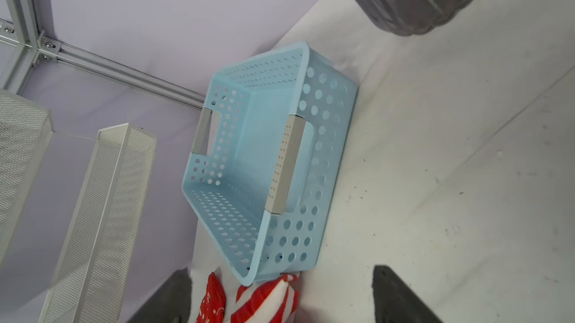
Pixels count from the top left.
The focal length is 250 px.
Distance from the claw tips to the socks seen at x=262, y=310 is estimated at 7 inches.
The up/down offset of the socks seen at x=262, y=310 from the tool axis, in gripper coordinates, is 6 inches down.
